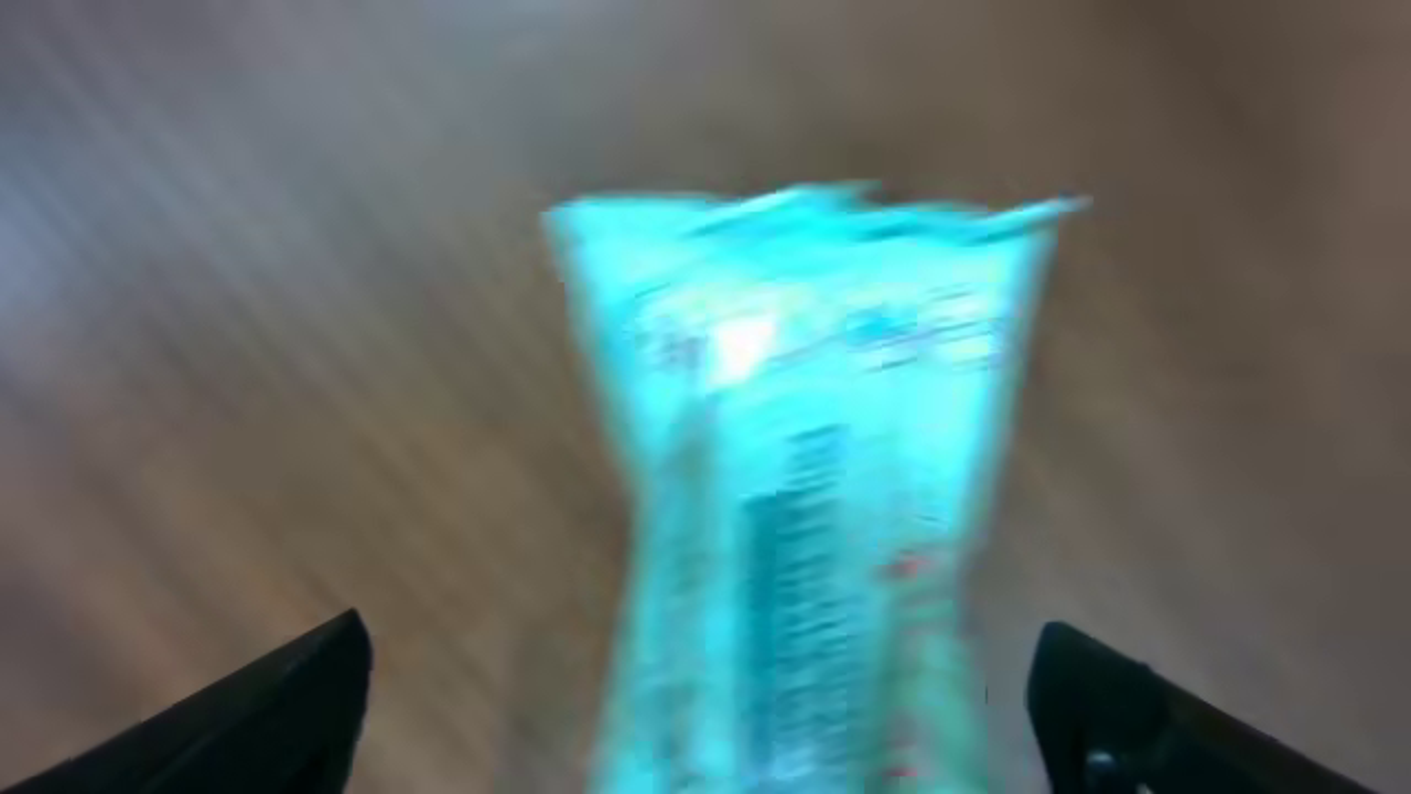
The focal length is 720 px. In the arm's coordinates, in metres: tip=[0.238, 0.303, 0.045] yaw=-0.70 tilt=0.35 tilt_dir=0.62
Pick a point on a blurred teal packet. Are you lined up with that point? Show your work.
Blurred teal packet: at (803, 554)
Going straight down, the gripper lands at: (684, 587)
Gap right in the picture ≈ 0.020 m
Gap up in the picture ≈ 0.006 m
Picture right, in the arm's axes = (cos(yaw), sin(yaw)) = (cos(-0.70), sin(-0.70)) = (0.765, -0.644)
Picture up, in the arm's axes = (-sin(yaw), cos(yaw)) = (0.644, 0.765)
Move = gap right × picture right + gap up × picture up = 0.020 × (0.765, -0.644) + 0.006 × (0.644, 0.765) = (0.019, -0.008) m
Goal = tip + move = (0.238, 0.303) + (0.019, -0.008) = (0.257, 0.295) m
Distance to move = √(0.019² + (-0.008)²) = 0.021 m
Lined up (within 0.02 m)? 0.021 ≥ 0.02, so no
